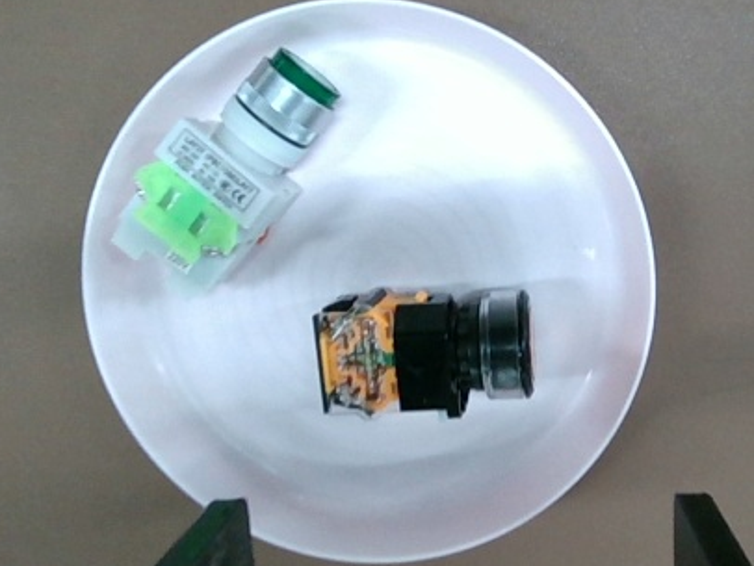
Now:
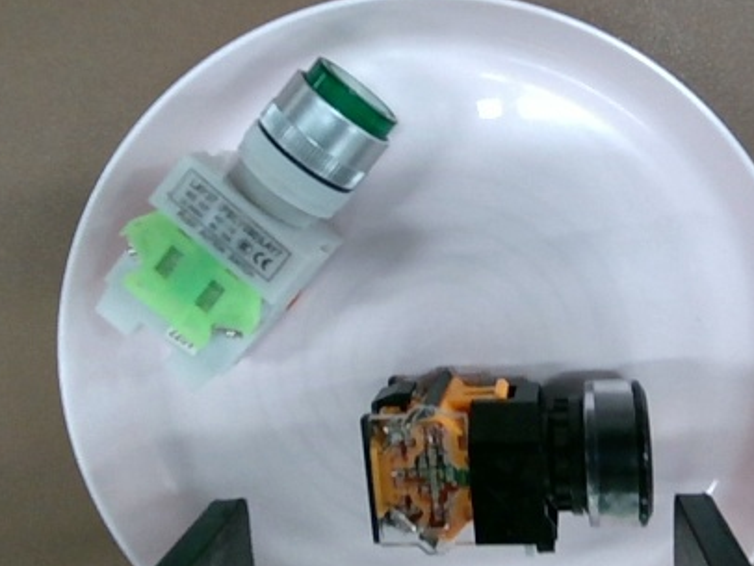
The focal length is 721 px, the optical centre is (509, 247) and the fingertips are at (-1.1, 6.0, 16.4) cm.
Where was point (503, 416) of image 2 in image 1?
[420, 313]
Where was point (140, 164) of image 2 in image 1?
[146, 130]
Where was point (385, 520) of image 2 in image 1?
[332, 395]
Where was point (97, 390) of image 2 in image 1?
[111, 305]
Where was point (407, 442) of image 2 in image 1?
[348, 333]
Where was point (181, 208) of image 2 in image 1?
[177, 158]
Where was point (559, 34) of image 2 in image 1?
[462, 31]
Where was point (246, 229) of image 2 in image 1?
[226, 172]
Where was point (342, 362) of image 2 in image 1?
[301, 284]
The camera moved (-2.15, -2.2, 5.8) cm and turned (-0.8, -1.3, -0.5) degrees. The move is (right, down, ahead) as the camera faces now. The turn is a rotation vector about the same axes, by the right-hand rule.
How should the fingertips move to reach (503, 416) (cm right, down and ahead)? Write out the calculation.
In image 1: (420, 313)
Lens distortion: small
Corrected for the turn = (420, 313) rotated by (0.8, 1.3, 0.5) degrees = (436, 302)
Disparity in y = 302 - 416 = -114 px
Pixels from centre = 302 - 247 = 55 px
Depth = (focal length * move down - pixels from centre * move ahead) / disparity = (721 * (-2.2) - 55 * 5.8) / (-114) = (-1586.2 - 319) / (-114) = -1905.2 / (-114) = 16.7 cm
Right of the camera = (x - centre x) * depth / focal length = (503 - 509) * 16.7 / 721 = -0.1 cm
Down from the camera = (y - centre y) * depth / focal length = (416 - 247) * 16.7 / 721 = 3.9 cm
Offset = (right, down, depth) - fingertips = (-0.1, 3.9, 16.7) - (-1.1, 6.0, 16.4) = (1.0, -2.1, 0.3) cm
If I closed now, would that point be between the fingertips? no
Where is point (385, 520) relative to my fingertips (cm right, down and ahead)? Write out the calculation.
In image 1: (332, 395)
Lens distortion: small
Corrected for the turn = (332, 395) rotated by (0.8, 1.3, 0.5) degrees = (348, 382)
Disparity in y = 382 - 520 = -138 px
Pixels from centre = 382 - 247 = 135 px
Depth = (focal length * move down - pixels from centre * move ahead) / disparity = (721 * (-2.2) - 135 * 5.8) / (-138) = (-1586.2 - 783) / (-138) = -2369.2 / (-138) = 17.2 cm
Right of the camera = (x - centre x) * depth / focal length = (385 - 509) * 17.2 / 721 = -3.0 cm
Down from the camera = (y - centre y) * depth / focal length = (520 - 247) * 17.2 / 721 = 6.5 cm
Offset = (right, down, depth) - fingertips = (-3.0, 6.5, 17.2) - (-1.1, 6.0, 16.4) = (-1.9, 0.5, 0.8) cm
If I closed now, would that point be between the fingertips? maybe
